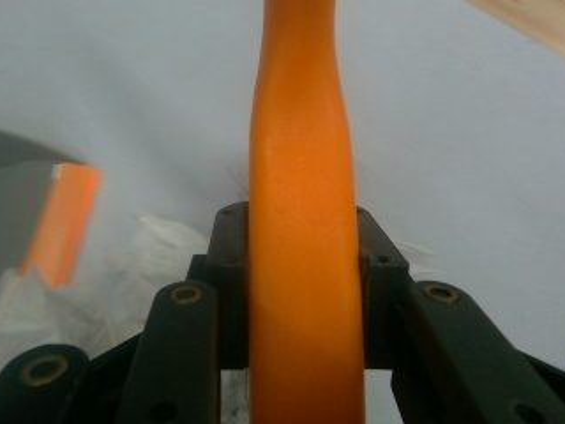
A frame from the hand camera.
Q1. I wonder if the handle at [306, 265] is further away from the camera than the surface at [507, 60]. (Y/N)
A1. N

